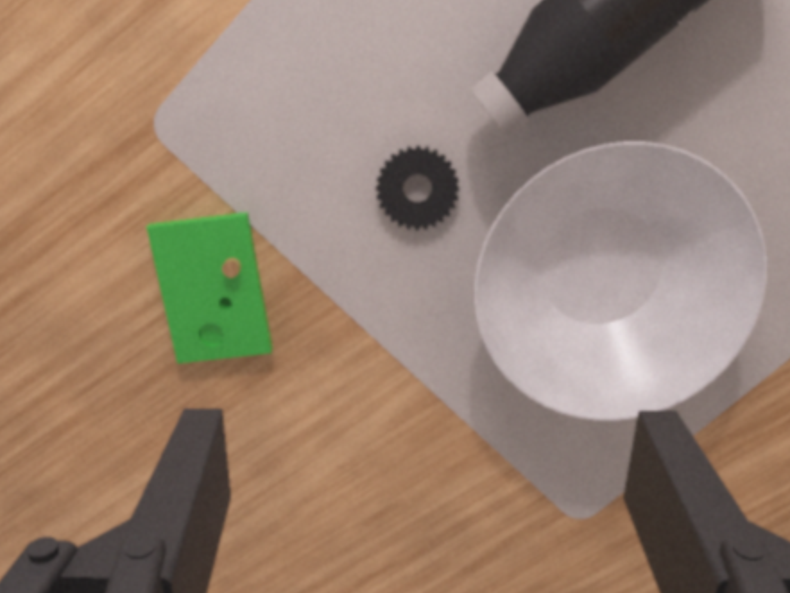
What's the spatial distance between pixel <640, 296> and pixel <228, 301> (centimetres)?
approximately 23 cm
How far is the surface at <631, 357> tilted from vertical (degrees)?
approximately 47 deg
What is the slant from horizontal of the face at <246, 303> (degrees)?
approximately 0 deg
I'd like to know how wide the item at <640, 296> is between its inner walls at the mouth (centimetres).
approximately 15 cm
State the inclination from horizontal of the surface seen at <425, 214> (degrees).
approximately 1 deg
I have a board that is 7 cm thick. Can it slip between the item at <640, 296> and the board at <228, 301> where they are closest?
yes
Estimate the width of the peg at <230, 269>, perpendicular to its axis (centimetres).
approximately 1 cm
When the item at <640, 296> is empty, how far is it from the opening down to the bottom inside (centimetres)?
approximately 4 cm
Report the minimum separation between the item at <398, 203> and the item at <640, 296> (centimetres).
approximately 3 cm
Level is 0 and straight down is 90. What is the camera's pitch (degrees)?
approximately 72 deg
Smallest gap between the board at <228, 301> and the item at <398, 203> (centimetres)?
approximately 7 cm
